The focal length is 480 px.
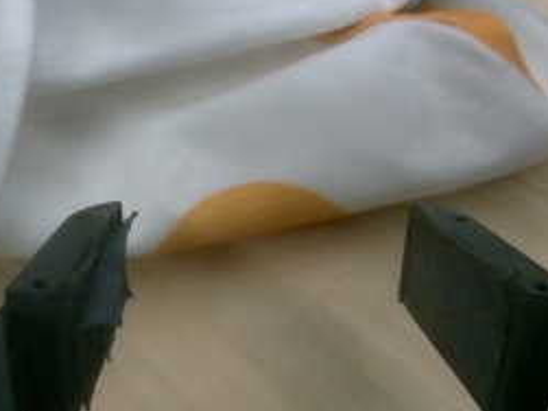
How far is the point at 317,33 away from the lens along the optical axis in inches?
6.66

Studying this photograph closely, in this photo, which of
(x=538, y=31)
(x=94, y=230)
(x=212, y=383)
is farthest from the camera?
(x=538, y=31)

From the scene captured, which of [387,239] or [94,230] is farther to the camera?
[387,239]

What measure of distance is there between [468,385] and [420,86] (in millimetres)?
94

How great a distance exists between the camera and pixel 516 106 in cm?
15.2

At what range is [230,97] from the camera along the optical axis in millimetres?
149

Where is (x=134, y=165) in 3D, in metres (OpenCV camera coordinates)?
(-0.045, -0.013, 0.149)

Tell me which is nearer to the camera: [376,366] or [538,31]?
[376,366]

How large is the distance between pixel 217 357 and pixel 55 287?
90 millimetres

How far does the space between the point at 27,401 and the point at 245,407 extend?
0.086 meters

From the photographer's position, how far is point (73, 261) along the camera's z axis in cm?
7.1

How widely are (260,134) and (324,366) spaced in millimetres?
73

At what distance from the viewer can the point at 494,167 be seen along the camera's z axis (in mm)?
158

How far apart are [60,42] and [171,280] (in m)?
0.089

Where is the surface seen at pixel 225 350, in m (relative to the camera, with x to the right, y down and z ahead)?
(-0.015, 0.045, 0.147)

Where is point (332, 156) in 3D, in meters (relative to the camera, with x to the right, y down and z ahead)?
(0.018, -0.015, 0.148)

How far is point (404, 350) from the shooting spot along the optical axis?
0.150 metres

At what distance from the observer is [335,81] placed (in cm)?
14.8

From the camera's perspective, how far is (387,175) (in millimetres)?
148

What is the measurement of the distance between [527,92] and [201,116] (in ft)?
0.325

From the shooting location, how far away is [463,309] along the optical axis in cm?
8.3

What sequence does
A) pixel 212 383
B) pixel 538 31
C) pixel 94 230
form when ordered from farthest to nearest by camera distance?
pixel 538 31
pixel 212 383
pixel 94 230

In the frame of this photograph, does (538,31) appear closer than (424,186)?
No
